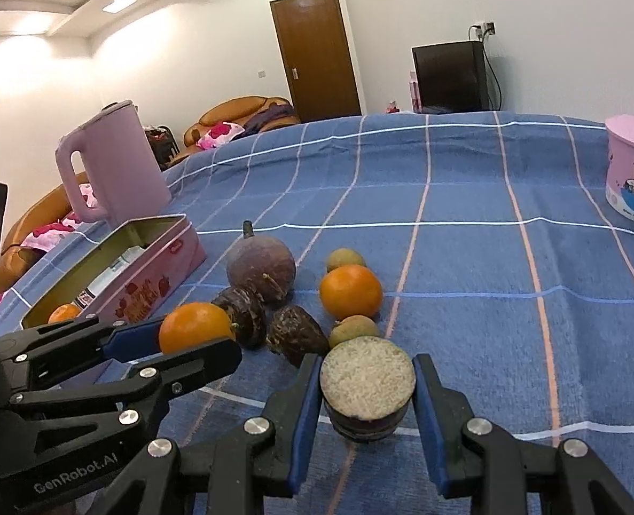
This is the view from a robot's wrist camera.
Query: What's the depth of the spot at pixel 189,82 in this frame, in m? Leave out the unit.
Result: 3.693
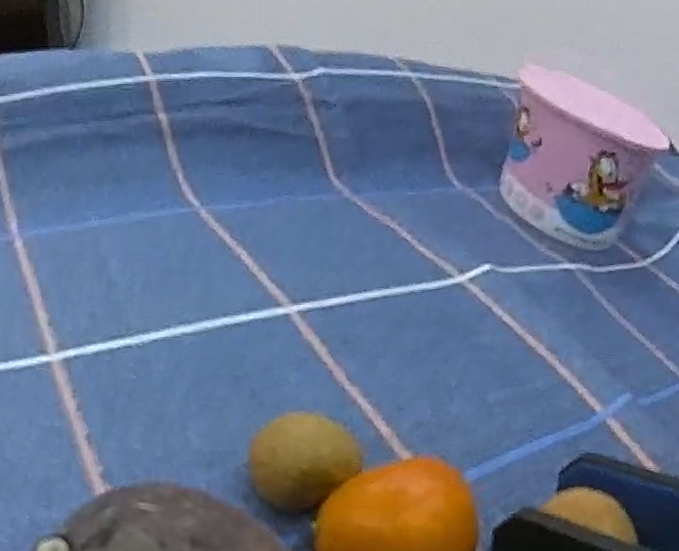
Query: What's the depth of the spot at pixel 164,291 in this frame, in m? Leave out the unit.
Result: 0.236
